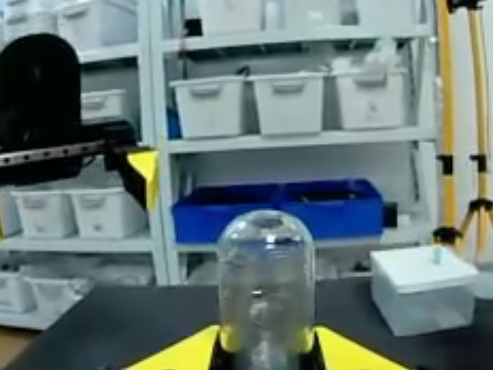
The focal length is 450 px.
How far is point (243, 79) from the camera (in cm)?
171.4
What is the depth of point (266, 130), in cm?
173.7
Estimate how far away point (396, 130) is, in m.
1.727
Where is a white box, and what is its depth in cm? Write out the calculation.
Location: (287, 96)
Endpoints: (257, 105), (320, 102)
Span in the image = sqrt((320 - 257)^2 + (105 - 102)^2) = 63 px
Actual span ≈ 24.4 cm
Distance from the camera = focal length * actual span / span in the image = 450 * 24.4 / 63 = 174.3 cm
